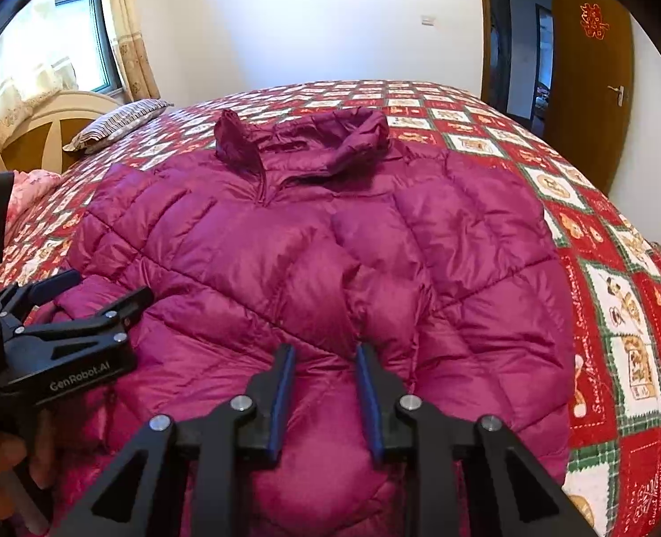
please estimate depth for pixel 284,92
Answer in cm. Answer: about 84.0cm
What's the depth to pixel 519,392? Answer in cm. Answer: about 8.3cm
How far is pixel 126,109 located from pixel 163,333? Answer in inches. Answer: about 64.5in
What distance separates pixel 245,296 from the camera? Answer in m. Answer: about 0.126m
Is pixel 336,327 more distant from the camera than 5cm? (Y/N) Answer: Y
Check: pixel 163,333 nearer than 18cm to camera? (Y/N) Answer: Y
